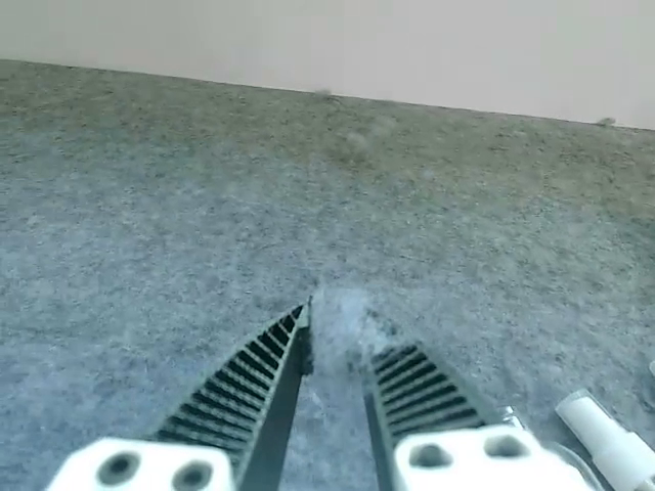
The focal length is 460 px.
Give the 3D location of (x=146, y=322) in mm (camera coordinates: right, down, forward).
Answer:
(-94, 42, 242)

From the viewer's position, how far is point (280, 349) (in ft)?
0.373

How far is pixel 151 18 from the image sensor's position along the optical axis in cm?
41.2

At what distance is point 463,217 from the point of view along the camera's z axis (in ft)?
1.058

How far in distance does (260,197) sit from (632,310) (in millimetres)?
241

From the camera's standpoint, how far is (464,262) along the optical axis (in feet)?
0.951

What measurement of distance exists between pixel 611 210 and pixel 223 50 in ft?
1.144

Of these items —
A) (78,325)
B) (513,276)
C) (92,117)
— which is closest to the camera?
(78,325)

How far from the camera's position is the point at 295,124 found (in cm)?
39.7

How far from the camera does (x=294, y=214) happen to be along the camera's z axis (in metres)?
0.312

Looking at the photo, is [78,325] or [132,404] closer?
[132,404]

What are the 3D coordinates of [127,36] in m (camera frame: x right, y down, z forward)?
(-0.182, -0.189, 0.425)

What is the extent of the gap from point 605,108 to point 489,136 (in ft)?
0.394

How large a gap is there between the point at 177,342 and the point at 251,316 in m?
0.039

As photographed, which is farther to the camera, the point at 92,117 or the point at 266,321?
the point at 92,117

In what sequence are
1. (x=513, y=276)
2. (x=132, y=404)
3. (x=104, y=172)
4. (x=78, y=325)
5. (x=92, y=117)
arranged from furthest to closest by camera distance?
(x=92, y=117) → (x=104, y=172) → (x=513, y=276) → (x=78, y=325) → (x=132, y=404)

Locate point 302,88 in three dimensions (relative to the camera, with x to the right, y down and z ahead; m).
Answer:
(-0.023, -0.147, 0.439)

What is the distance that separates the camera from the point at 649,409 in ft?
0.734

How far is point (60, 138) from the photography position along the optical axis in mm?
359

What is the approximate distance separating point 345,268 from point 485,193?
0.443ft

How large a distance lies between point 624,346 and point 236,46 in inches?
14.87

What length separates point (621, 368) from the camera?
9.47 inches

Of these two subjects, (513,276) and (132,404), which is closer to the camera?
(132,404)
